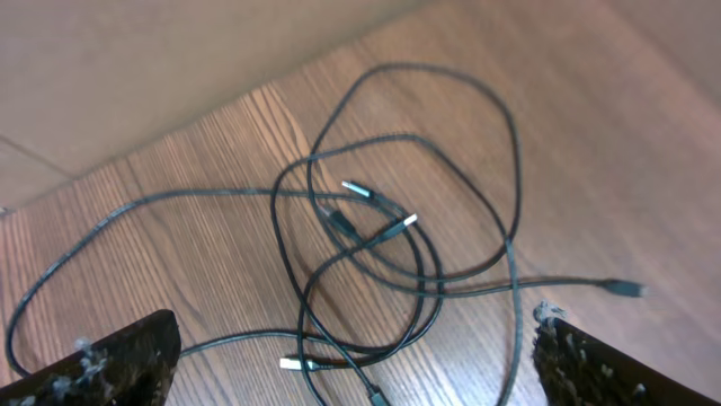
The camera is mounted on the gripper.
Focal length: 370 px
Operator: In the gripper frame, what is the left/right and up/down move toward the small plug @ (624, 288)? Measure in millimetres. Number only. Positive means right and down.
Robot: (+231, +134)
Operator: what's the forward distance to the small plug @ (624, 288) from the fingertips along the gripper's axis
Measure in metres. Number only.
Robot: 0.184
